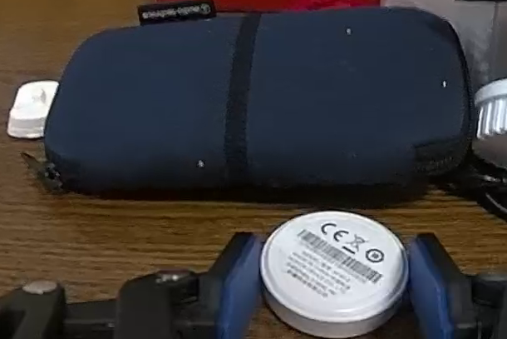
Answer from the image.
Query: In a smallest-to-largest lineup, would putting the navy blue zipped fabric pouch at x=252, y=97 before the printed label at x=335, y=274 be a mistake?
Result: Yes
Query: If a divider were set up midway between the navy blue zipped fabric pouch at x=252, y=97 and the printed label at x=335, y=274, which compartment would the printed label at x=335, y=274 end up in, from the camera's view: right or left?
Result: Right
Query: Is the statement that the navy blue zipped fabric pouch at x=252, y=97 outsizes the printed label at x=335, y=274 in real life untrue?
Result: No
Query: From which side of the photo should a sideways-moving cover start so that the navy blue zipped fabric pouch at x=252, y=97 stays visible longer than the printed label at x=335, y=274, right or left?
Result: Right
